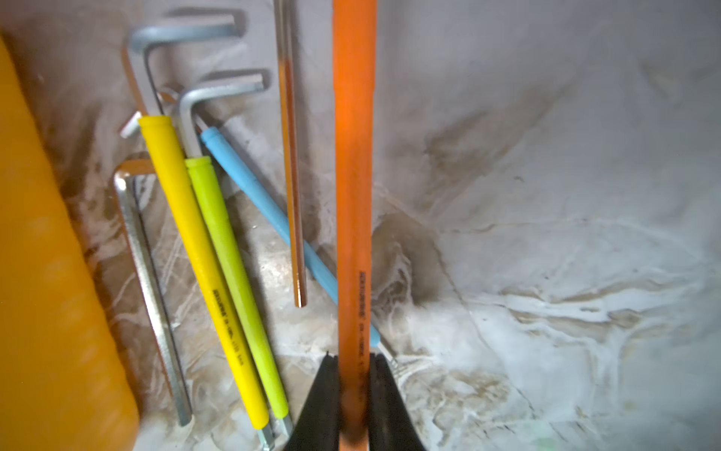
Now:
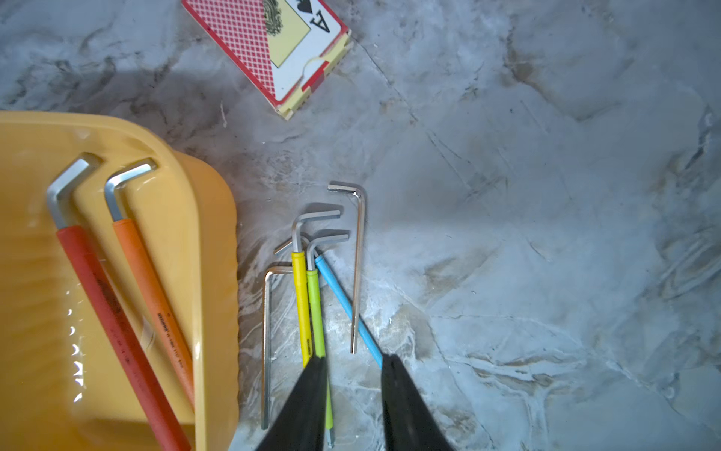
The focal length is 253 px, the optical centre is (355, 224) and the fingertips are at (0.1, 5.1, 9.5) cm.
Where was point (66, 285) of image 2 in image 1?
out of view
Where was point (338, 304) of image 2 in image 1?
[268, 225]
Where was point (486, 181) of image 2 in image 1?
out of view
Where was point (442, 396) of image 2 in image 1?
[457, 356]
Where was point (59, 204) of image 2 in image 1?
out of view
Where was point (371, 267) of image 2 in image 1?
[322, 148]
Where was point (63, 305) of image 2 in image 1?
out of view
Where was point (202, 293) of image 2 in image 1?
out of view
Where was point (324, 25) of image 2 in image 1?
out of view
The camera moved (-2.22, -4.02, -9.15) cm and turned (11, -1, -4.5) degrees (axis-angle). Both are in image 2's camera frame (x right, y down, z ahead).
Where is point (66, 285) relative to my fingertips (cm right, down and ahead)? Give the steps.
In image 1: out of view, so can't triangulate
Estimated depth: about 19.7 cm
Right of the camera: about -22.6 cm
Down from the camera: about 4.5 cm
From the fingertips = (right, down, depth) - fingertips = (-22.6, 4.5, 19.7) - (0.1, 5.1, 9.5) = (-22.7, -0.6, 10.2) cm
Between the fingers? no
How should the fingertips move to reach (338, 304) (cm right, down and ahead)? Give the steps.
In image 1: (268, 225)
Lens distortion: small
Without the rotation = (268, 225) rotated by (-11, 1, 4.5) degrees = (270, 267)
Disparity in x = 270 - 338 = -68 px
Pixels from centre = 270 - 355 = -85 px
Depth = (focal length * move right - pixels from centre * move ahead) / disparity = (253 * (-2.22) - (-85) * (-9.15)) / (-68) = (-561.66 - 777.75) / (-68) = -1339.41 / (-68) = 19.7 cm
Right of the camera: about -1.3 cm
Down from the camera: about 5.8 cm
From the fingertips = (right, down, depth) - fingertips = (-1.3, 5.8, 19.7) - (0.1, 5.1, 9.5) = (-1.4, 0.7, 10.2) cm
Between the fingers? no
